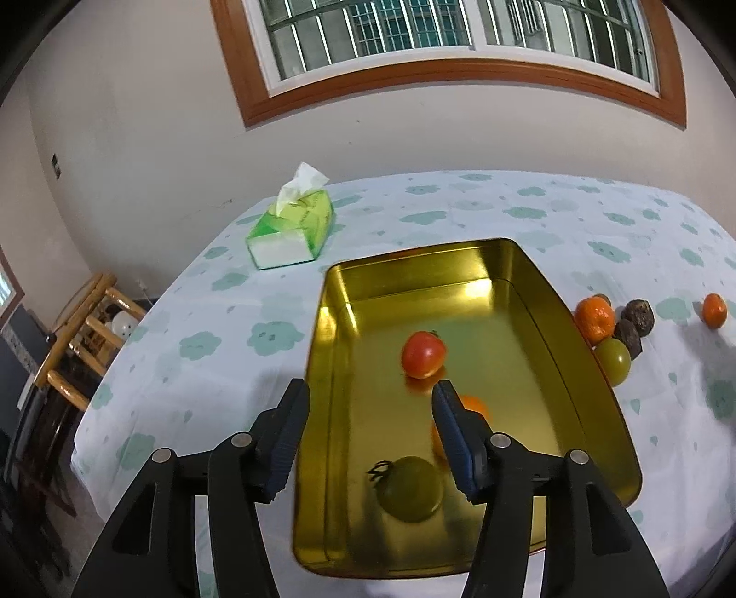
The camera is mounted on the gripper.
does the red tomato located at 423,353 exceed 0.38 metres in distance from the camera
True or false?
False
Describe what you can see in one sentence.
Two black gripper fingers reach over a shiny gold tray holding a few round fruits, on a table with a patterned cloth, with more small items and a pack of tissues nearby.
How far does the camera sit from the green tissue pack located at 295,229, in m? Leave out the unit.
0.338
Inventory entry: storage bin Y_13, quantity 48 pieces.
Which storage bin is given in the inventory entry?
Y_13
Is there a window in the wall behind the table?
Yes, there is.
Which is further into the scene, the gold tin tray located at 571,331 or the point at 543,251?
point at 543,251
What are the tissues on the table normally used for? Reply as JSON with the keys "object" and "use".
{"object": "tissues", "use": "wiping hands, faces or small spills"}
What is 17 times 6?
102
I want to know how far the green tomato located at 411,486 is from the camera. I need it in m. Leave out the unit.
0.123
